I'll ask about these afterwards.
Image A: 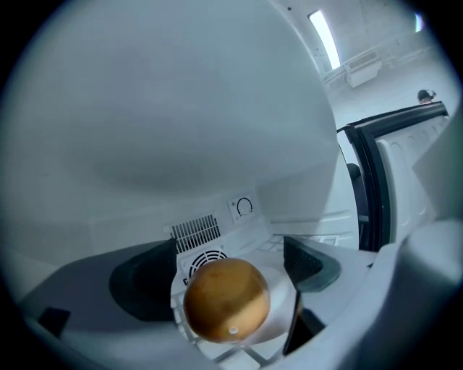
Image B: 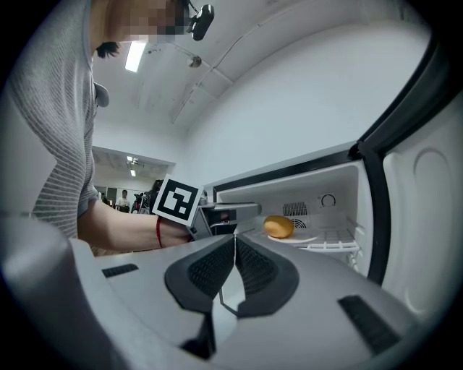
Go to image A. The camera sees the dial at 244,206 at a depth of 254 millimeters.
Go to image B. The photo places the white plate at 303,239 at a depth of 236 millimeters.
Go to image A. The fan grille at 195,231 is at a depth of 178 millimeters.
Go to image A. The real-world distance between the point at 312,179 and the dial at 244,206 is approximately 155 millimeters.
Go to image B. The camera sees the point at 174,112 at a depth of 2172 millimeters.
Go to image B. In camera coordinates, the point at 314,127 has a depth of 661 millimeters.
